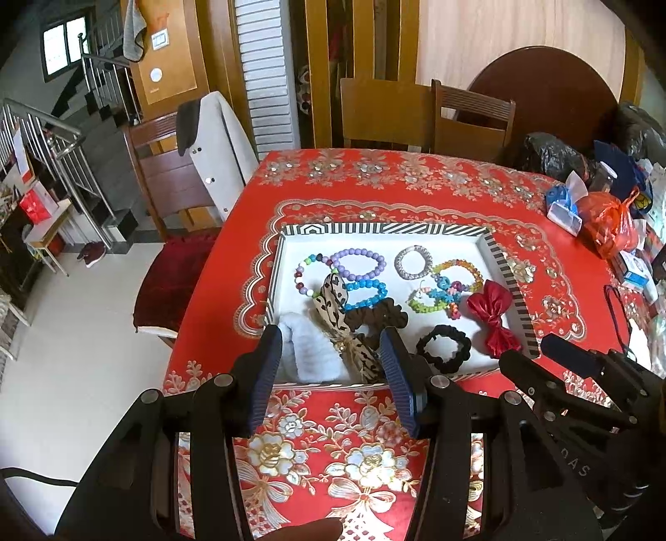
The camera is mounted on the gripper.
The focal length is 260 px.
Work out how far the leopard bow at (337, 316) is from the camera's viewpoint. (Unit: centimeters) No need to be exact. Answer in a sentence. I'd say 28 cm.
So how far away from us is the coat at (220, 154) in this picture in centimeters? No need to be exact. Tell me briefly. Close to 74 cm.
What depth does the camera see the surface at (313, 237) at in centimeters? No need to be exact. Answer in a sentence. That's 38 cm.
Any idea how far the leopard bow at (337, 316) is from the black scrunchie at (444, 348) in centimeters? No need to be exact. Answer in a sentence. I'd say 14 cm.
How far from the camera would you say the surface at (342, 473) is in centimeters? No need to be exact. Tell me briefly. Maybe 20 cm.
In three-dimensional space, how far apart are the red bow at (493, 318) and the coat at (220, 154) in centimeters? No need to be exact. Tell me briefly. 86 cm or so.
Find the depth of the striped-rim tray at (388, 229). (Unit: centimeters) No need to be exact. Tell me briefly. Roughly 37 cm.
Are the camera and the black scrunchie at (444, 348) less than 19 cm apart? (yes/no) No
